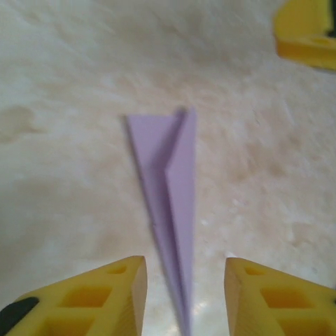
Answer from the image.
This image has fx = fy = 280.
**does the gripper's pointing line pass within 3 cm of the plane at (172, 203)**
Nope

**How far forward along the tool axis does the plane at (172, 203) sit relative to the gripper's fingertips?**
Approximately 130 mm

